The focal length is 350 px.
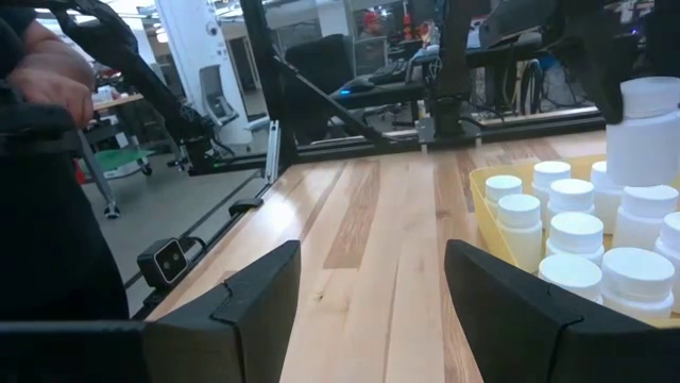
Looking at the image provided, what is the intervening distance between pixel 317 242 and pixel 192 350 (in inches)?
16.68

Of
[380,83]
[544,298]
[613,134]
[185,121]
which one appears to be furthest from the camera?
[380,83]

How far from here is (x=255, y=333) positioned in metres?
0.066

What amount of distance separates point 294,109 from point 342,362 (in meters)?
0.609

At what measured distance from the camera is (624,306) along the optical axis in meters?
0.217

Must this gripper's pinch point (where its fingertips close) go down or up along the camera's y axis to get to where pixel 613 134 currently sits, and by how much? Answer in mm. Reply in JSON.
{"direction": "up", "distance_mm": 61}

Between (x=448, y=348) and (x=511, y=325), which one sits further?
(x=448, y=348)

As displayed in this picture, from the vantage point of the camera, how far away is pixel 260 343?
6.9 cm

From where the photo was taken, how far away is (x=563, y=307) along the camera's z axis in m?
0.064

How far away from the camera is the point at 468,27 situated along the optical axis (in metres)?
0.564

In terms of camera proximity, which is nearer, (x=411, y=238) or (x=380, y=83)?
(x=411, y=238)

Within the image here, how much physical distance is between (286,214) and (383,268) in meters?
0.232

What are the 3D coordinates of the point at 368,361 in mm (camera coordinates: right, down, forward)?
(21, 135, 279)

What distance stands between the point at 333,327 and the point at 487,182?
8.60 inches

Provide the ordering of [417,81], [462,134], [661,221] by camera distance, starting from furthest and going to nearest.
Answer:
[417,81] > [462,134] > [661,221]

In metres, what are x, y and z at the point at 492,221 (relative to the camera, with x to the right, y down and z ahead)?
(0.145, 0.027, 0.333)

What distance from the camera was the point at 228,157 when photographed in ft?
2.946

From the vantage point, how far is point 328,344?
302 millimetres

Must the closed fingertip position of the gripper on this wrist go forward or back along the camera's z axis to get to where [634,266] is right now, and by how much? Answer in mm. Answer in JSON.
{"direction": "forward", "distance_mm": 110}

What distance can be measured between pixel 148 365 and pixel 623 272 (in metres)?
0.269

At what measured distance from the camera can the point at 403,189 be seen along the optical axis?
0.571 metres

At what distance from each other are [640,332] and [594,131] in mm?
765

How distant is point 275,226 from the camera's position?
1.752 feet

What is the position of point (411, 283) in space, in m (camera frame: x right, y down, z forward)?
(0.072, 0.092, 0.354)

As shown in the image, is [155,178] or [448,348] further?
[155,178]

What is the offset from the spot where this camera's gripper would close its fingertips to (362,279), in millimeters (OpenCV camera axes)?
(12, 74, 266)

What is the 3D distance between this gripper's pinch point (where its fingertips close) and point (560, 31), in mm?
214
